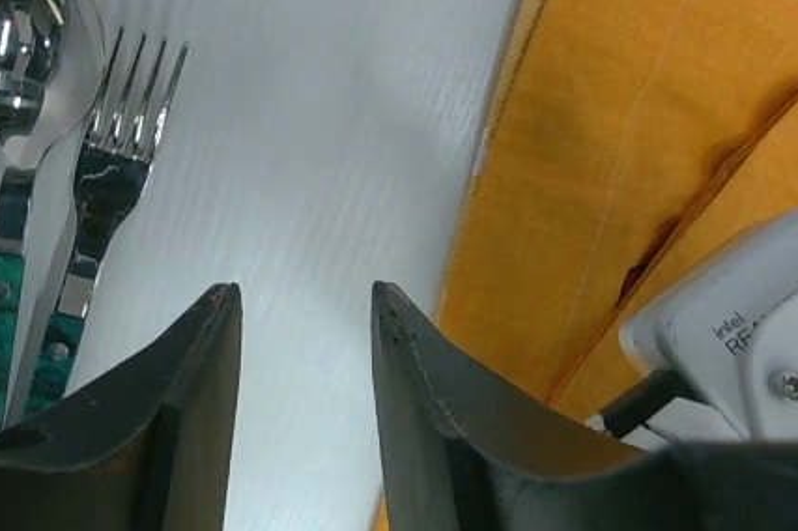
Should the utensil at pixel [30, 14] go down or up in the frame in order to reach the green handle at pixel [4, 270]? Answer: down
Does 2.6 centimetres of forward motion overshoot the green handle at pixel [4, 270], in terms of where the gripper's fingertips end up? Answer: No
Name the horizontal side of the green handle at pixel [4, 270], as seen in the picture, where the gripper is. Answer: right
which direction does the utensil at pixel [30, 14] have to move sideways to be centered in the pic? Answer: right
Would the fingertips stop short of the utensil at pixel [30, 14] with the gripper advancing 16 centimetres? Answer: No
